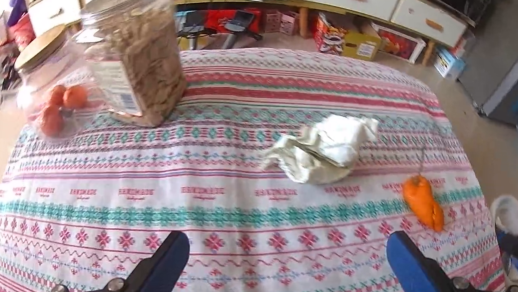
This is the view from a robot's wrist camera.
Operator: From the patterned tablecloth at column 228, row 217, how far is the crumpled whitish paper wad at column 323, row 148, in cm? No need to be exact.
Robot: 10
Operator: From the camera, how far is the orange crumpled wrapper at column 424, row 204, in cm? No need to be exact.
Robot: 23
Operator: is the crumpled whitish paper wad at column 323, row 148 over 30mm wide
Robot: yes
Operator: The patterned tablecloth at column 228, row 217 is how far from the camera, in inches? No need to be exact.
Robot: 8
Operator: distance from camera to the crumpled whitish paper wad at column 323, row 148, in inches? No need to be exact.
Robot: 8
